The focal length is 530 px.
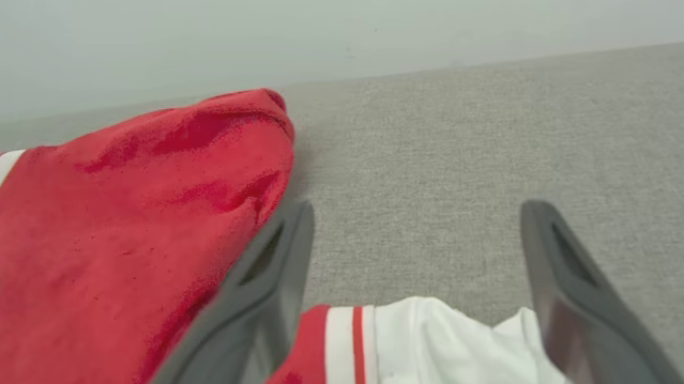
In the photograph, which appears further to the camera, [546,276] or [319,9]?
[319,9]

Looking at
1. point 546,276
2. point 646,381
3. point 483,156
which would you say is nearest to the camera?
point 646,381

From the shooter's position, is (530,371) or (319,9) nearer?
(530,371)

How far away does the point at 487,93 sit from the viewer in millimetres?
375

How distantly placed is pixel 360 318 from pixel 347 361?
1.7cm

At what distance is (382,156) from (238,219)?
0.101 meters

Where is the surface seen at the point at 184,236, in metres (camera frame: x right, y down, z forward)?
(-0.080, 0.023, 0.279)

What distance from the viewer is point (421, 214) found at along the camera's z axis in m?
0.281

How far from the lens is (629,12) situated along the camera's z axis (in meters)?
0.546

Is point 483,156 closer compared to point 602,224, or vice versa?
point 602,224

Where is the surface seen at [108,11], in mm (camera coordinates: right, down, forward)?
(-281, -220, 664)

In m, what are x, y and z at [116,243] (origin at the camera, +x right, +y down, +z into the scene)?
(-0.112, 0.025, 0.275)

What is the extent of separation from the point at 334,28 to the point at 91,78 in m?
0.340

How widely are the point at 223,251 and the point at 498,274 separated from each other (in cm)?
13.5

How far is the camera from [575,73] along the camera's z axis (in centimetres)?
37.9

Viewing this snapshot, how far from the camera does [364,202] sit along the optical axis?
0.984 ft

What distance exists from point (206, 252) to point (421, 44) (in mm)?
441

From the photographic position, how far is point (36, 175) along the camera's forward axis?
293 millimetres

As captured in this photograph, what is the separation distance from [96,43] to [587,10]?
1.969ft

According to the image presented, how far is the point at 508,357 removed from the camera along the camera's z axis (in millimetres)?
187

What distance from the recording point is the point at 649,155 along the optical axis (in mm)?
276

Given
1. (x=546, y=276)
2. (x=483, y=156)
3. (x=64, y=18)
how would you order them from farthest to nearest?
1. (x=64, y=18)
2. (x=483, y=156)
3. (x=546, y=276)

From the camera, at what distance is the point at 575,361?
0.075m
